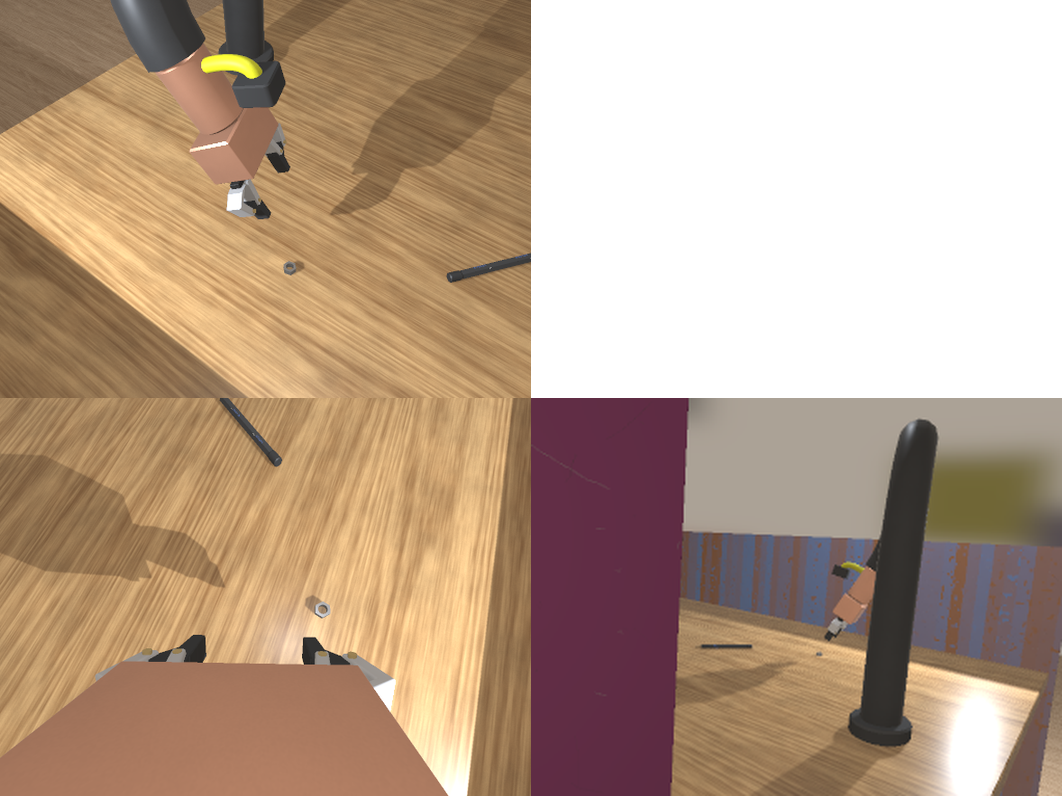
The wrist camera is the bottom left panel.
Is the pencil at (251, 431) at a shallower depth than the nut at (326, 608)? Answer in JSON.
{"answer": false}

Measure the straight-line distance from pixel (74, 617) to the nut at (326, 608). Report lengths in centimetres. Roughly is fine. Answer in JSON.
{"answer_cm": 24}

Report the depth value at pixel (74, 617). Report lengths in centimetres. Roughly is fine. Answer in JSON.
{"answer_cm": 22}

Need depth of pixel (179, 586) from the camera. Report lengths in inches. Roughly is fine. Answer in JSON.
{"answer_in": 9}

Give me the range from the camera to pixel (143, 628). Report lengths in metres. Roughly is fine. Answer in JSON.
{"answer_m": 0.21}

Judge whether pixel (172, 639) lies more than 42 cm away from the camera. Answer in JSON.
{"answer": false}

